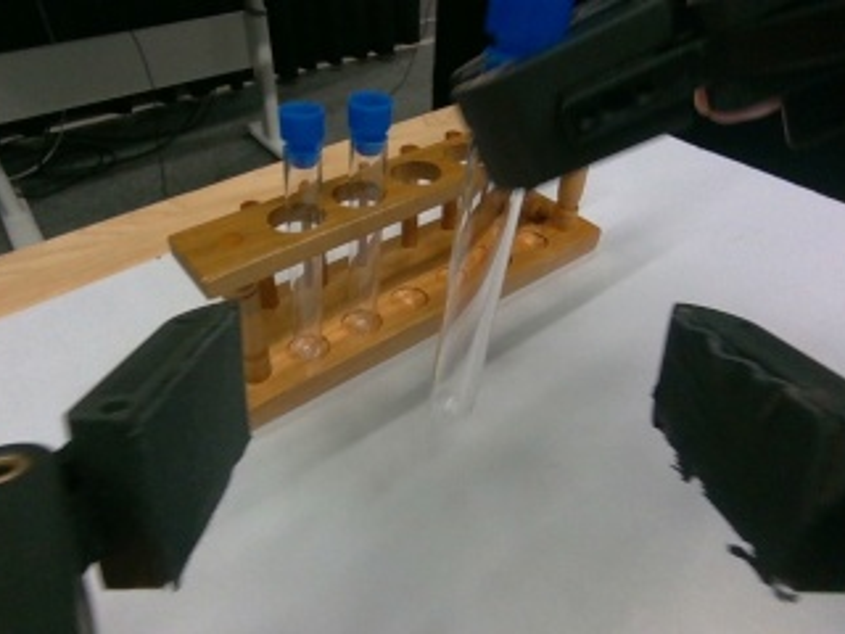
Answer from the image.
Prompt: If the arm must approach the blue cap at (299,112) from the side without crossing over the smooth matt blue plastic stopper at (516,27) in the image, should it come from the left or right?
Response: left

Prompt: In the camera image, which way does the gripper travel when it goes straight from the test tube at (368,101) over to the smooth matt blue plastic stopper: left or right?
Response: right

